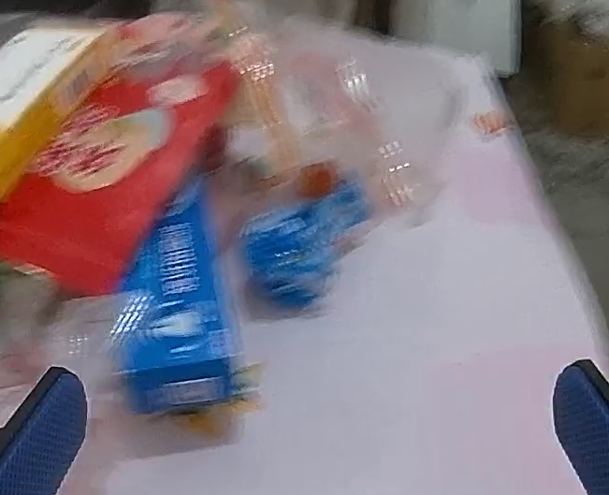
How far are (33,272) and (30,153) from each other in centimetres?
6.9

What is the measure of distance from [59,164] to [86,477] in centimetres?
15.7

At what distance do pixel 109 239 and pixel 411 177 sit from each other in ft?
0.771

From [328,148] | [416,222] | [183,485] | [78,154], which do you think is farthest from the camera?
[416,222]

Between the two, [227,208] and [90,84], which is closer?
[90,84]

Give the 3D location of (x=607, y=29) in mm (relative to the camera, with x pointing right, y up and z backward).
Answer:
(803, 567, -1298)

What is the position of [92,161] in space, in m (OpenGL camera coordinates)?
(-0.109, 0.043, -0.279)

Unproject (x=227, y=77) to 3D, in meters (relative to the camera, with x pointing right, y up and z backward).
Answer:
(-0.043, 0.095, -0.311)

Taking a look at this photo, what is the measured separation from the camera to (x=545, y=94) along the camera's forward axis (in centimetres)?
154.9

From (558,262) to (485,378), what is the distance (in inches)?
4.51

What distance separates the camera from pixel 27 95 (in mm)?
272

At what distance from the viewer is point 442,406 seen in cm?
25.8

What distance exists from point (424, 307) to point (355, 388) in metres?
0.068

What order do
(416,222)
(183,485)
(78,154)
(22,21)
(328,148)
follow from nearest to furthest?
(183,485) → (78,154) → (328,148) → (416,222) → (22,21)

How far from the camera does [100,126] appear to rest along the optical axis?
0.295 m

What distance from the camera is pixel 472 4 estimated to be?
1.538 metres

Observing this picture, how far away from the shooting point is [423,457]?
0.237 meters

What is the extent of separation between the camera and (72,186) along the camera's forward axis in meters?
0.269

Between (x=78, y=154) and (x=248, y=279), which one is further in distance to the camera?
(x=248, y=279)

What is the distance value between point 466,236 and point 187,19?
0.230 metres

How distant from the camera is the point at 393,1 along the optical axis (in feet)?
5.228

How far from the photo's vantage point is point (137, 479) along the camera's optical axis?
0.226 m
